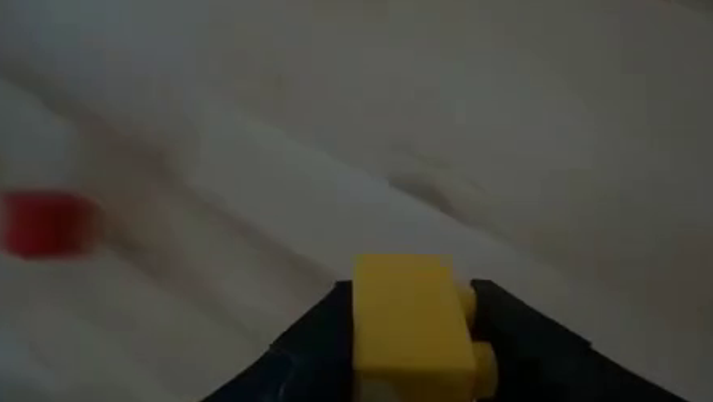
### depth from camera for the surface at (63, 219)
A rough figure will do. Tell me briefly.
The surface at (63, 219) has a depth from the camera of 27 cm.

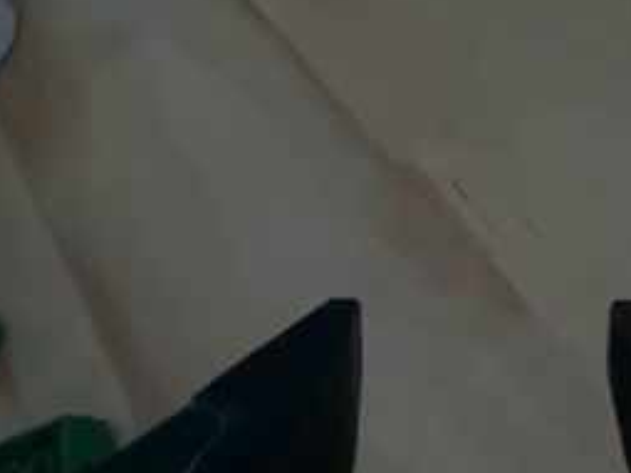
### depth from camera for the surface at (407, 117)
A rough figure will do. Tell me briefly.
The surface at (407, 117) has a depth from the camera of 28 cm.

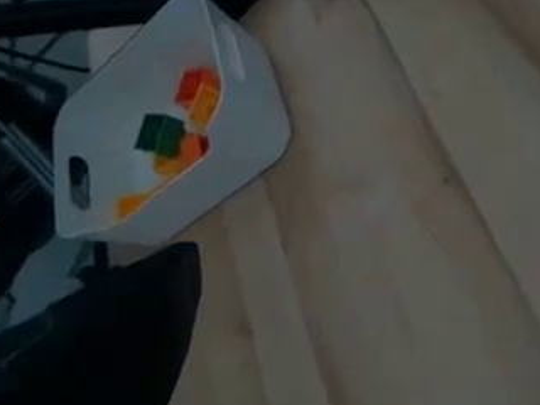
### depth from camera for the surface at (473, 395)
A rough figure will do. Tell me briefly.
The surface at (473, 395) has a depth from the camera of 29 cm.

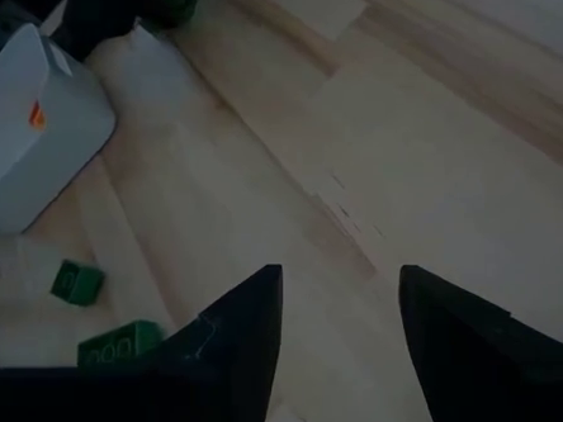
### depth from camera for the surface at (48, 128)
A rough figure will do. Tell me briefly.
The surface at (48, 128) has a depth from the camera of 40 cm.

